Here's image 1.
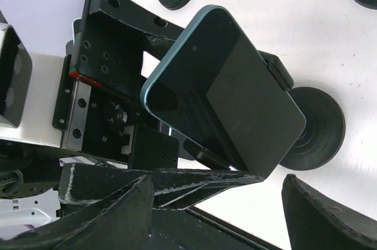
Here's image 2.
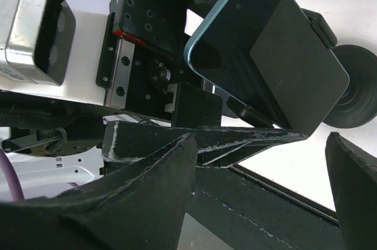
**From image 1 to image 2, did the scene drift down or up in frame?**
Up.

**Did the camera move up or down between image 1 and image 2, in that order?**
Down.

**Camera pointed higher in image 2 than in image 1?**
No.

